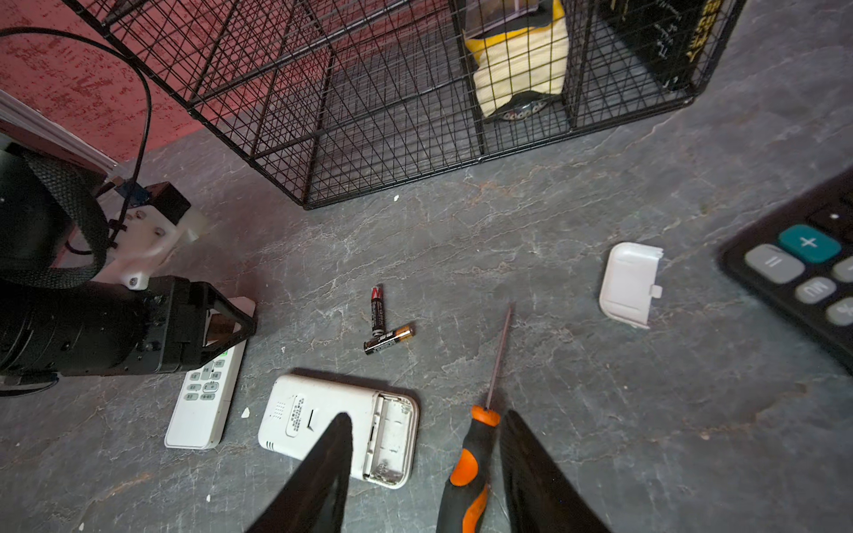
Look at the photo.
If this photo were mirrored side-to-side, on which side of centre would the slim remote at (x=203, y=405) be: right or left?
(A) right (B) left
(A) right

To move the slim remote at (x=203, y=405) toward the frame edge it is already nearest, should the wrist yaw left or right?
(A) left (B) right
(B) right

